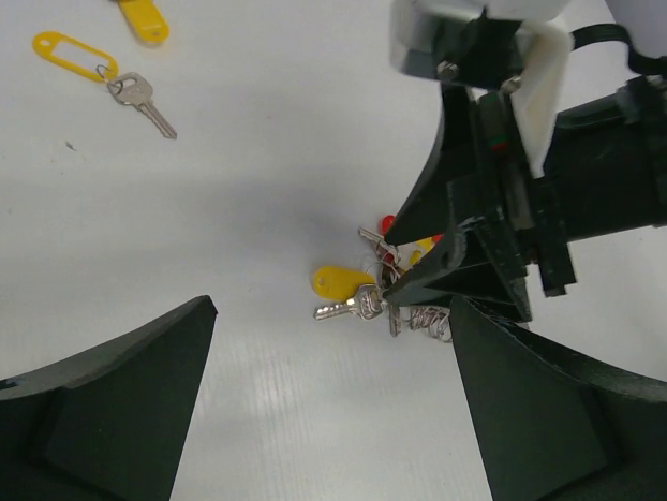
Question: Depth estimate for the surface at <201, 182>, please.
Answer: The depth is 27.6 centimeters.

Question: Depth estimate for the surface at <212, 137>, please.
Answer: The depth is 29.1 centimeters.

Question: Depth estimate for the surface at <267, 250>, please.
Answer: The depth is 28.0 centimeters.

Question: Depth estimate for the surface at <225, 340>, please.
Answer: The depth is 24.8 centimeters.

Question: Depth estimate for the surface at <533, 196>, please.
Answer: The depth is 14.5 centimeters.

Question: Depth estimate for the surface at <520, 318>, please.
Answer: The depth is 21.5 centimeters.

